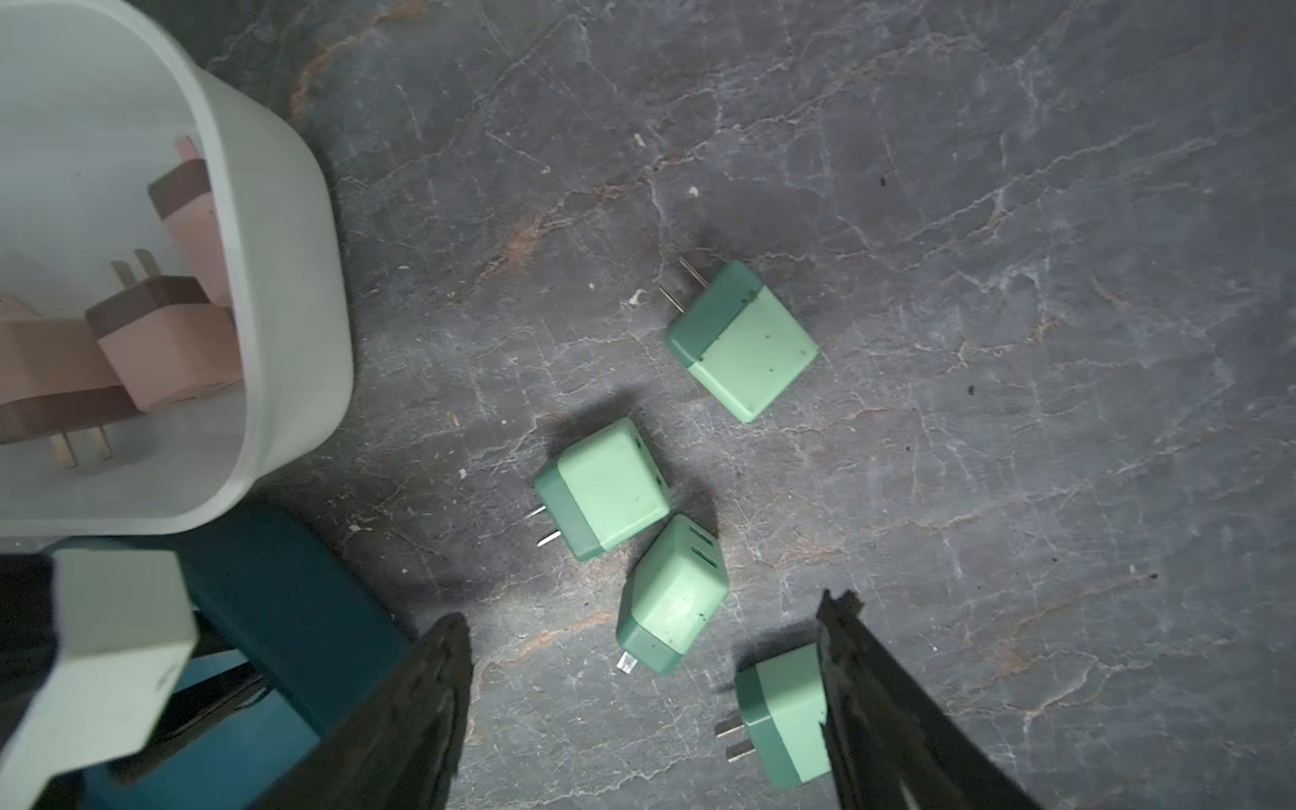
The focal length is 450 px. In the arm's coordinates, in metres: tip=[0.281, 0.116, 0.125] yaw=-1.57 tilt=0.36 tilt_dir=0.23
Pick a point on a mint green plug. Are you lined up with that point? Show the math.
Mint green plug: pixel (677, 588)
Going straight down, the gripper lands at: (660, 501)
Error right in the image ≈ 0.007 m
Error up in the image ≈ -0.028 m
Image right, in the arm's axes = (cos(yaw), sin(yaw)) = (cos(-1.57), sin(-1.57)) = (0.001, -1.000)
Image up, in the arm's axes = (-sin(yaw), cos(yaw)) = (1.000, 0.001)
Move = error right · image right + error up · image up = 0.007 · (0.001, -1.000) + (-0.028) · (1.000, 0.001) = (-0.028, -0.007) m
New position = tip + move = (0.281, 0.116) + (-0.028, -0.007) = (0.253, 0.109) m
Length of the move = √((-0.028)² + (-0.007)²) = 0.029 m
Lined up (within 0.02 m)? 0.029 ≥ 0.02, so no
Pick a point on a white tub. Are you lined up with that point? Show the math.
White tub: pixel (105, 91)
Going straight down, the gripper lands at: (660, 501)
Error right in the image ≈ -0.241 m
Error up in the image ≈ 0.158 m
Image right, in the arm's axes = (cos(yaw), sin(yaw)) = (cos(-1.57), sin(-1.57)) = (0.001, -1.000)
Image up, in the arm's axes = (-sin(yaw), cos(yaw)) = (1.000, 0.001)
Move = error right · image right + error up · image up = -0.241 · (0.001, -1.000) + 0.158 · (1.000, 0.001) = (0.158, 0.241) m
New position = tip + move = (0.281, 0.116) + (0.158, 0.241) = (0.439, 0.357) m
Length of the move = √(0.158² + 0.241²) = 0.288 m
Lined up (within 0.02 m)? 0.288 ≥ 0.02, so no
